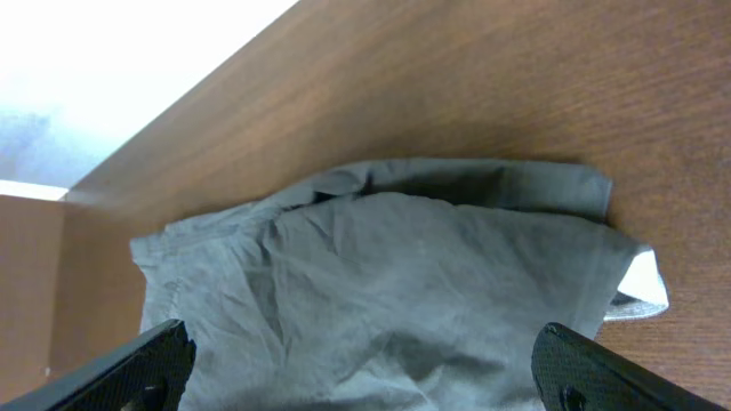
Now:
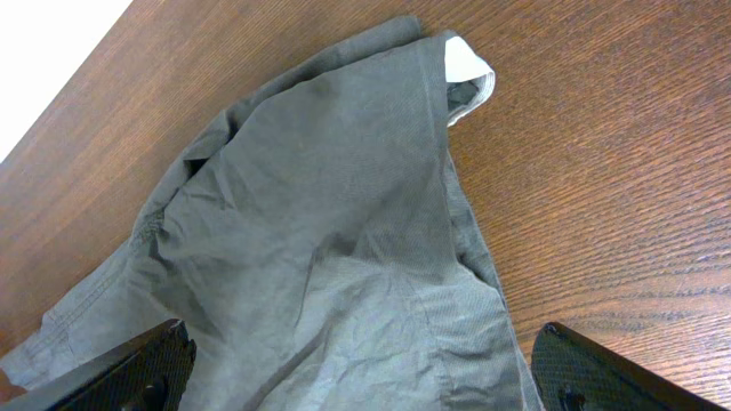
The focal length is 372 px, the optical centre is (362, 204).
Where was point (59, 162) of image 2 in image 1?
[227, 110]
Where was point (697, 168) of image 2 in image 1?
out of view
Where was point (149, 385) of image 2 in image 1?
on the gripper
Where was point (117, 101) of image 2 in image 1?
[292, 67]
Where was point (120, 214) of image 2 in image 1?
[266, 173]
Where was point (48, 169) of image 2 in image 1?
[216, 113]
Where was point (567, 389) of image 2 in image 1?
on the gripper
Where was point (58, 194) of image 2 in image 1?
[218, 138]
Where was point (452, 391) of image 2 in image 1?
out of view
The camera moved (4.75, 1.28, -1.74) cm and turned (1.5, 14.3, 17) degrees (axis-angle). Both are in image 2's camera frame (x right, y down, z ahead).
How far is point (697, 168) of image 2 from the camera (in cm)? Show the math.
Same point in image 1: out of view, so can't triangulate
Depth by eye ≈ 17.2 cm
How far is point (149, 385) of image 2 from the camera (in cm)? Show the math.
Same point in image 1: it moves with the camera, so can't triangulate
Depth by eye ≈ 7.7 cm
